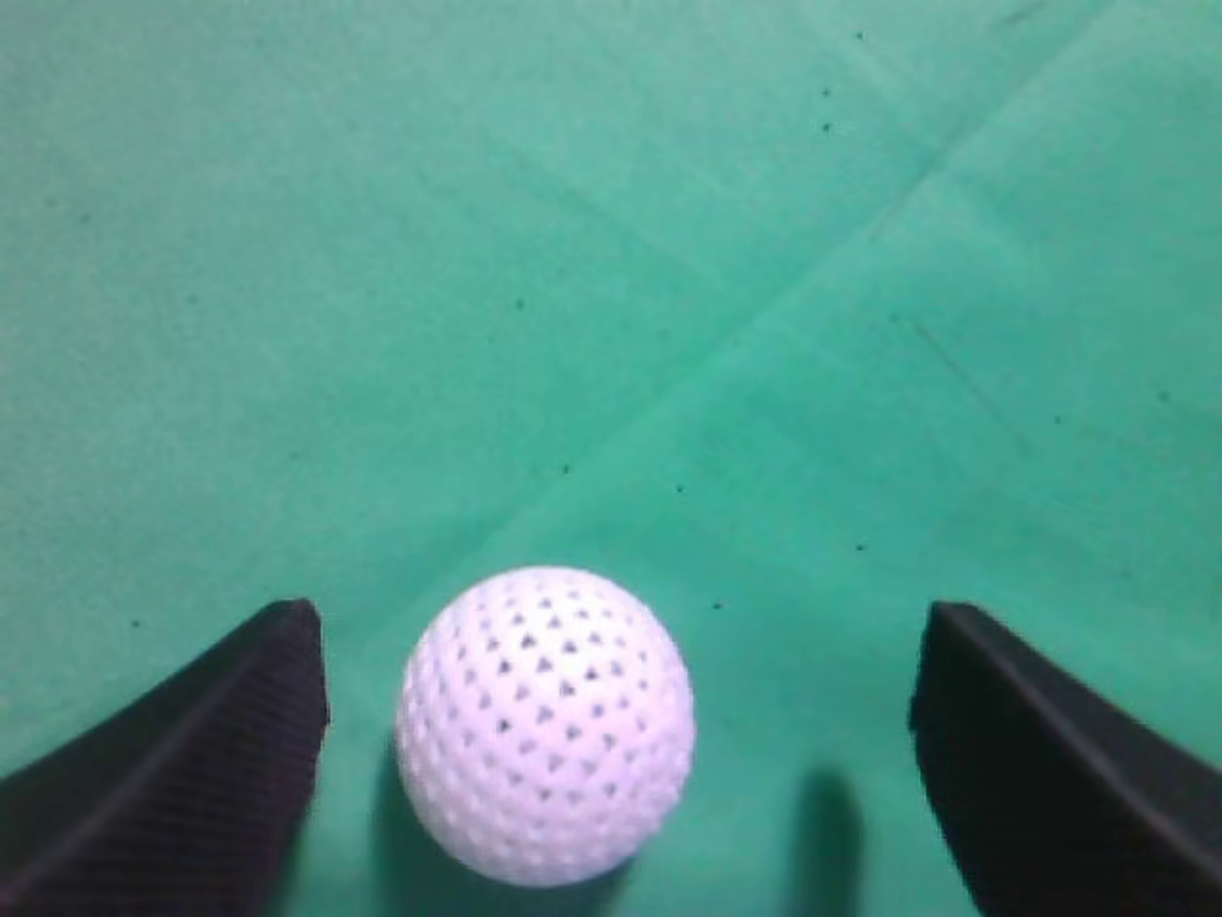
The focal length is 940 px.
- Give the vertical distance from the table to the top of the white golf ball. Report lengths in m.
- 0.045 metres
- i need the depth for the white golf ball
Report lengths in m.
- 0.111 metres
